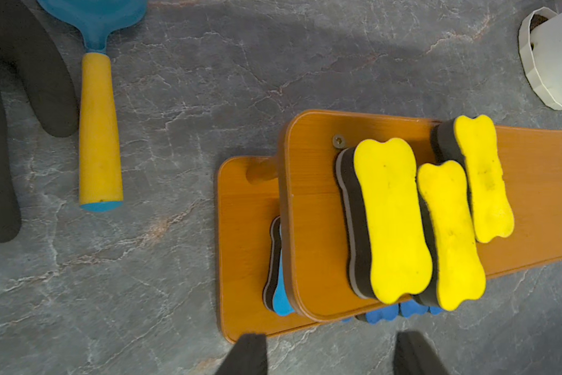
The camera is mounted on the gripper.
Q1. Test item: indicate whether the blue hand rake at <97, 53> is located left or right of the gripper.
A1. left

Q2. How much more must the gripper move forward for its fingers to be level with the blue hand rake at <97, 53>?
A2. 190 mm

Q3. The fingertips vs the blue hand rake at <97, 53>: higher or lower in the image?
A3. lower

